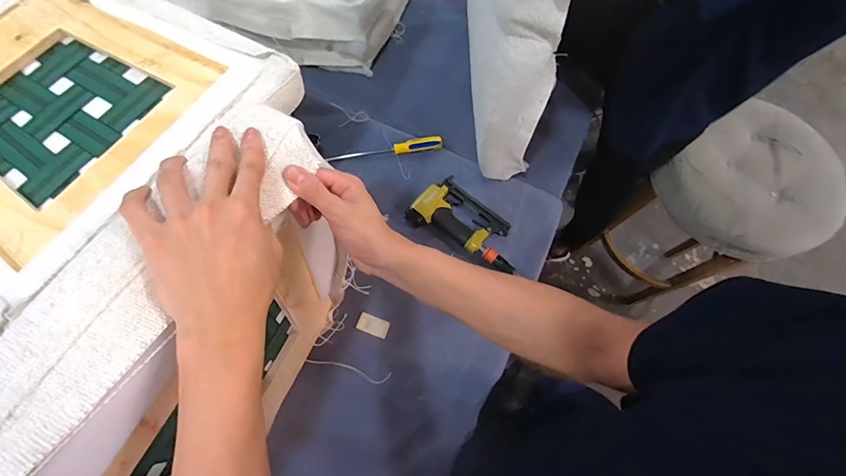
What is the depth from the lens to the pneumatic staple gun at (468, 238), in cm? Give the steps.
Edges: (420, 194), (515, 273)
Real size across the line of sight ~ 26.9 cm
Size in pixels = sqrt((515 - 420)**2 + (273 - 194)**2) = 124 px
Focal length ~ 390 px
Depth = focal length * real size / size in pixels = 390 * 26.9 / 124 = 84.6 cm
